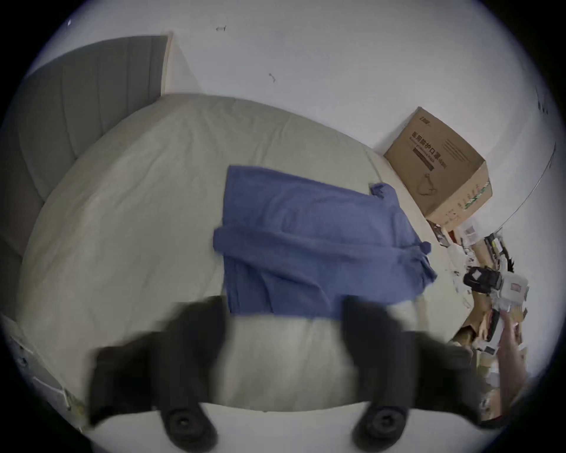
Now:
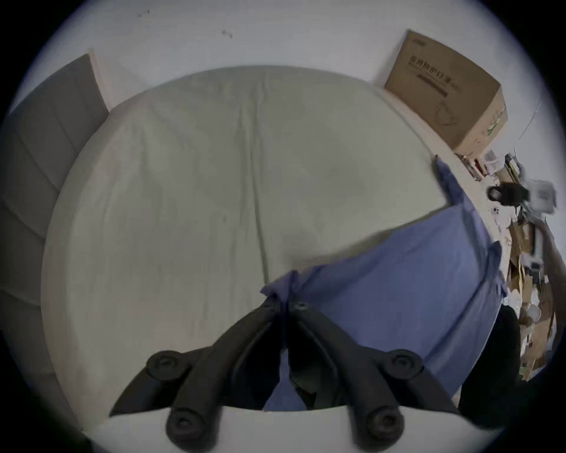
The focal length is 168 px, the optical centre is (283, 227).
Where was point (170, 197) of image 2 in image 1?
[203, 174]
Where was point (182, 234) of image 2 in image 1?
[203, 193]
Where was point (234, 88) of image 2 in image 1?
[261, 125]
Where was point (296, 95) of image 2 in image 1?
[298, 146]
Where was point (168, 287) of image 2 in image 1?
[184, 214]
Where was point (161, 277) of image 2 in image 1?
[182, 208]
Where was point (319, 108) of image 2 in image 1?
[308, 159]
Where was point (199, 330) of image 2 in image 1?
[191, 239]
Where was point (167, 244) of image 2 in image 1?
[193, 195]
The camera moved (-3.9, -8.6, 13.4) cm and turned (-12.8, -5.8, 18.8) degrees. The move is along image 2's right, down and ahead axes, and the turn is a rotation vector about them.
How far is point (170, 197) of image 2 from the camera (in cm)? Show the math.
Match in image 1: (203, 174)
Lens distortion: too large to triangulate
Depth ≈ 16.7 cm
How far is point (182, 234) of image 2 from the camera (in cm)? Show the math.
Match in image 1: (203, 193)
Lens distortion: too large to triangulate
Depth ≈ 15.2 cm
